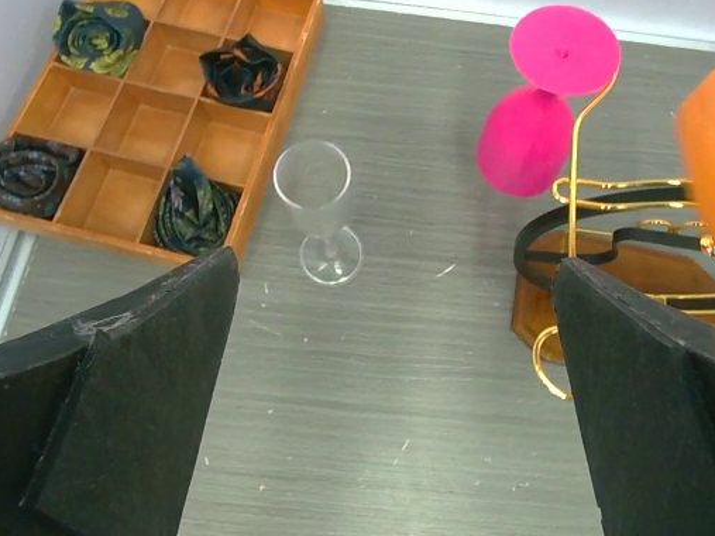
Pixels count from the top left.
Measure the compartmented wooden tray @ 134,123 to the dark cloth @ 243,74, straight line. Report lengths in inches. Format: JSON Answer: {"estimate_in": 5.6}
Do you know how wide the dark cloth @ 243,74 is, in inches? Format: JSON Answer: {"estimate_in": 3.4}
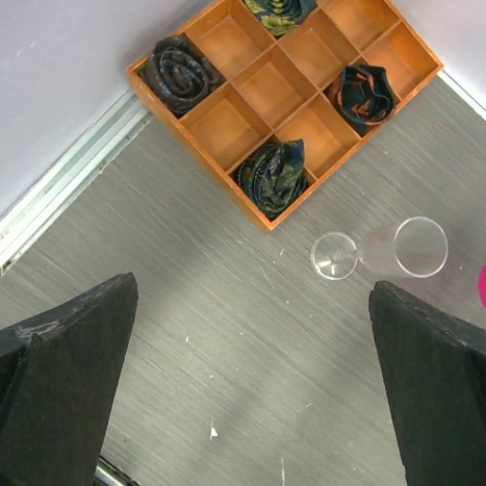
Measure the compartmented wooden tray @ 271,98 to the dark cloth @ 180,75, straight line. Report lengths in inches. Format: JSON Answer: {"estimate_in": 5.3}
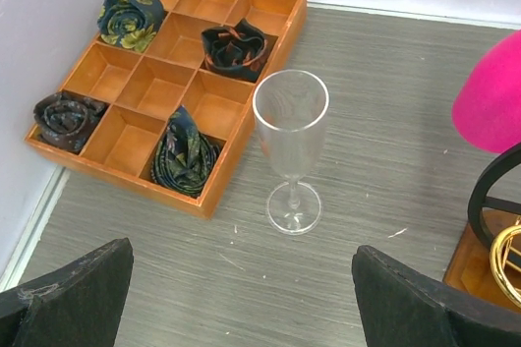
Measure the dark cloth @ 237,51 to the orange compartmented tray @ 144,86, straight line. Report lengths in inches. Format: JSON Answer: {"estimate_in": 5.7}
